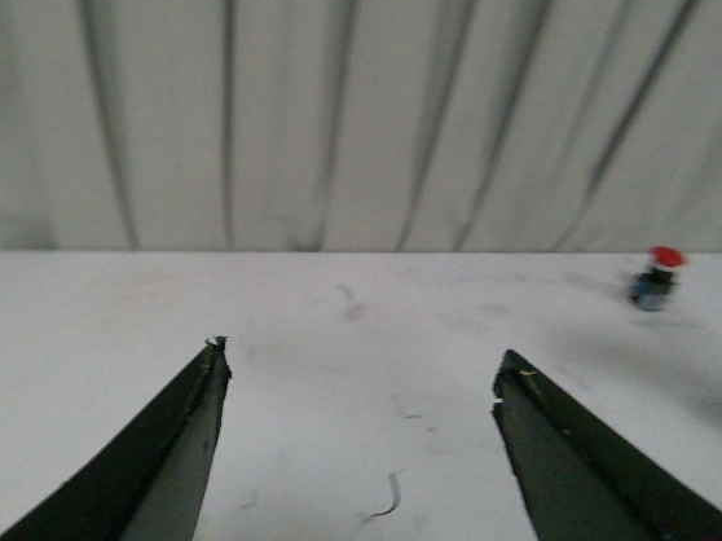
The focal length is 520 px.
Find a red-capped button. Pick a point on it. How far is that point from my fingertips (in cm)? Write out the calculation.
Where the fingertips would meet: at (354, 346), depth: about 10.2 cm
Red-capped button: at (657, 277), depth: about 61.8 cm
Forward = object depth - fingertip depth = 61.8 - 10.2 = 51.6 cm
Right of the fingertips: about 41.3 cm
Down from the fingertips: about 2.7 cm
Total distance = sqrt(forward^2 + right^2 + down^2) = sqrt(51.6^2 + 41.3^2 + 2.7^2) = 66.1 cm
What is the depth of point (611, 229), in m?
0.711
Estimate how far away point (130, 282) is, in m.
0.621
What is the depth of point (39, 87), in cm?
52.3
